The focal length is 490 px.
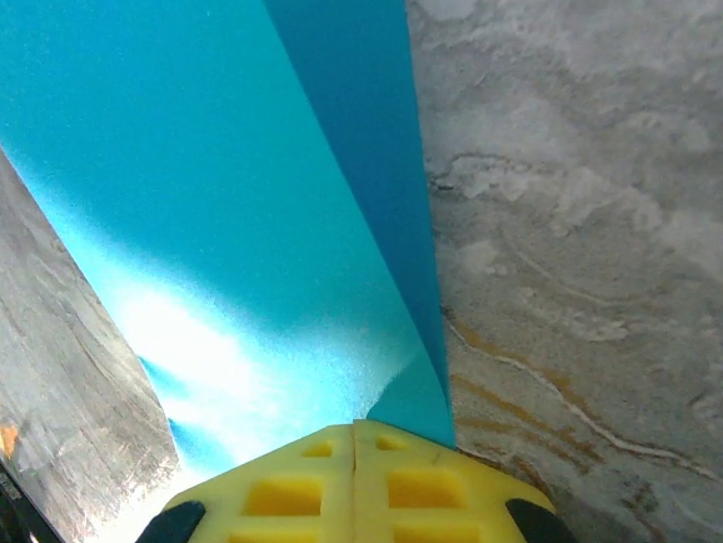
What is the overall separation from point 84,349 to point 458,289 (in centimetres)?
16.9

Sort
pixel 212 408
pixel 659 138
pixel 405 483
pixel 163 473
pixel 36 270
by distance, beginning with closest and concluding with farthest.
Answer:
pixel 659 138 → pixel 405 483 → pixel 212 408 → pixel 163 473 → pixel 36 270

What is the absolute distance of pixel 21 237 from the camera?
197 mm

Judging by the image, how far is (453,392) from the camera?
0.08m

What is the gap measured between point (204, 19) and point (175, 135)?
25 millimetres

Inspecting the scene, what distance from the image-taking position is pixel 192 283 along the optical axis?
114mm

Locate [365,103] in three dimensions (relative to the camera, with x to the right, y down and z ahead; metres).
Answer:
(0.001, -0.024, 0.069)

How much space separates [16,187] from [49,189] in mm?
52

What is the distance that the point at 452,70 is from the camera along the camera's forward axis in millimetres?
62

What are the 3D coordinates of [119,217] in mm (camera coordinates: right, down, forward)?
(-63, -14, 124)

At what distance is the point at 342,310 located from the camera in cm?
8.5

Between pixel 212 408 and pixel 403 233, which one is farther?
pixel 212 408

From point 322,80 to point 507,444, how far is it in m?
0.06

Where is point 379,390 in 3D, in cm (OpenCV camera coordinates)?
(0.3, 2.1, 8.7)

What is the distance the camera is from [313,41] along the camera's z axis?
0.07 meters

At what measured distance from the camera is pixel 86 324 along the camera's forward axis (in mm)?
176

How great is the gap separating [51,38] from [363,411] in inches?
4.31

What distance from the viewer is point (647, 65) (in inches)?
1.94

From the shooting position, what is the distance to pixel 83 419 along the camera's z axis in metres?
0.21

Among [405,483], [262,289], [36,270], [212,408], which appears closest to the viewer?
[405,483]

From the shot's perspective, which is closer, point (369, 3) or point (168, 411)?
point (369, 3)

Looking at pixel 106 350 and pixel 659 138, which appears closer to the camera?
pixel 659 138
